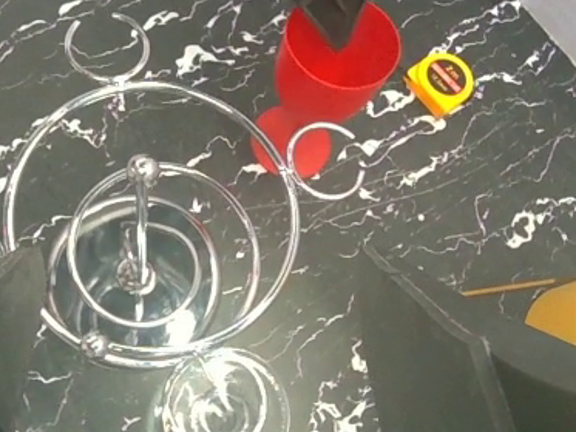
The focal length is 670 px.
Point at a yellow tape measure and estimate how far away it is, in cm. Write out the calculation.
Position in the image: (439, 79)
Edge pixels: (423, 59), (461, 103)
Size in the image = √((461 − 423)² + (103 − 59)²) = 58 px
Real size ≈ 5.7 cm
Depth = focal length × real size ÷ size in the image = 670 × 5.7 ÷ 58 = 65.8 cm
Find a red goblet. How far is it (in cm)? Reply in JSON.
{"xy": [334, 94], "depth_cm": 46.1}
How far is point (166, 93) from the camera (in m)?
0.629
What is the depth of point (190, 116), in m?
0.624
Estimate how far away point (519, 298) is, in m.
0.597
